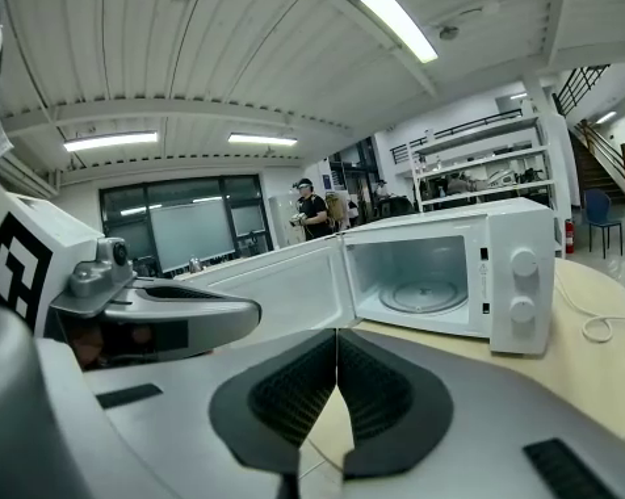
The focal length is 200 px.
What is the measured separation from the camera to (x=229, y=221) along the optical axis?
14.205 feet

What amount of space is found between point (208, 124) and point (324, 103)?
1.85m

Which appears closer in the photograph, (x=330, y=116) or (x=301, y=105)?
(x=301, y=105)

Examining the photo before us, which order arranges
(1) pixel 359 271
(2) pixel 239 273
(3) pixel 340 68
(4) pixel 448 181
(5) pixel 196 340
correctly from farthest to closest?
1. (4) pixel 448 181
2. (3) pixel 340 68
3. (1) pixel 359 271
4. (2) pixel 239 273
5. (5) pixel 196 340

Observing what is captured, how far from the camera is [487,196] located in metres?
2.27

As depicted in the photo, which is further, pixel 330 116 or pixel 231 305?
pixel 330 116

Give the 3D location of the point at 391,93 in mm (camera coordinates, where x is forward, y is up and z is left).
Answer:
(2465, 2502, -1216)

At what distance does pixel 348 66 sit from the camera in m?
1.81

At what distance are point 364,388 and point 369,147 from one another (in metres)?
6.25

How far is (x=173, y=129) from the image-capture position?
245.5cm

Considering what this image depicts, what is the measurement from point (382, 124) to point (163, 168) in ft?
14.47

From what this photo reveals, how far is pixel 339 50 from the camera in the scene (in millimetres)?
1539

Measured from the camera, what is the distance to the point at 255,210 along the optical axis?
4666 millimetres

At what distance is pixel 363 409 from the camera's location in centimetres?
8.2

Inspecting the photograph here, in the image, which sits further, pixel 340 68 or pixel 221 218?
pixel 221 218

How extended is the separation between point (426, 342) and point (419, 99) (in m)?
3.83

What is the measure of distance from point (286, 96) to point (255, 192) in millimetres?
2646

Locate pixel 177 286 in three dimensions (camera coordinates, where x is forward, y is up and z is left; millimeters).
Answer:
(149, -31, 109)

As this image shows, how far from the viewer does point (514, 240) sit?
0.646 feet

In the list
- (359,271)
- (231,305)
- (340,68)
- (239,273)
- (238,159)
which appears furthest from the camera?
(238,159)

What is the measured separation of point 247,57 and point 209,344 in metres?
2.49

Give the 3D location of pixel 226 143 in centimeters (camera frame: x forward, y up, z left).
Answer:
(339.7, 197.3, 169.3)

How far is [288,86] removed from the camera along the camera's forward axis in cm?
210.2
